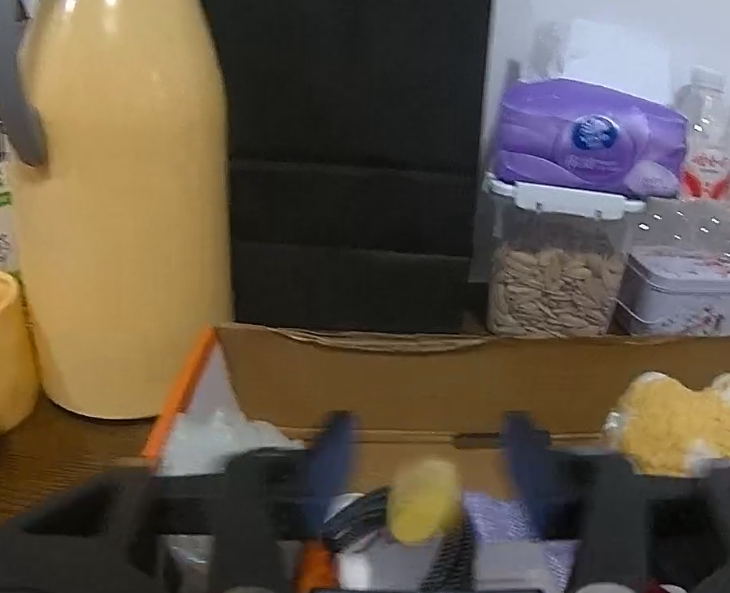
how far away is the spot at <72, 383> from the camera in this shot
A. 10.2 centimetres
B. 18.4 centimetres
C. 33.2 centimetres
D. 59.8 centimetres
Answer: C. 33.2 centimetres
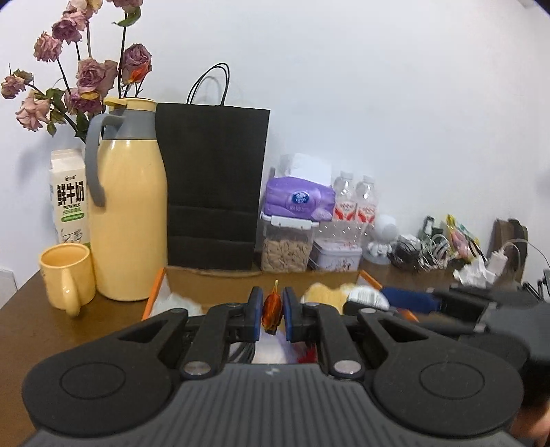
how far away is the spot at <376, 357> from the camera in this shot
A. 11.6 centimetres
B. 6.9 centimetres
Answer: B. 6.9 centimetres
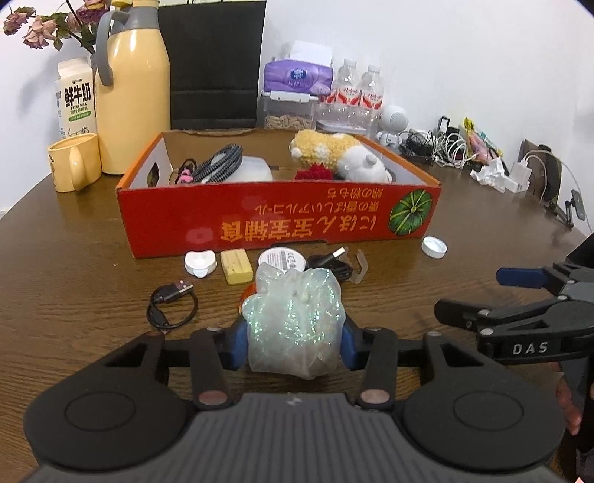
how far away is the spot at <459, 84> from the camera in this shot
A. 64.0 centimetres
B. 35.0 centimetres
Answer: A. 64.0 centimetres
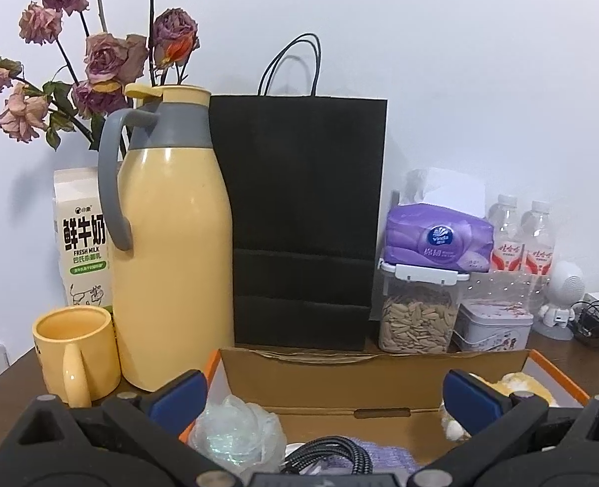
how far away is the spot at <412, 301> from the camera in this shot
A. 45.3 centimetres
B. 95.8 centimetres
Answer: A. 45.3 centimetres
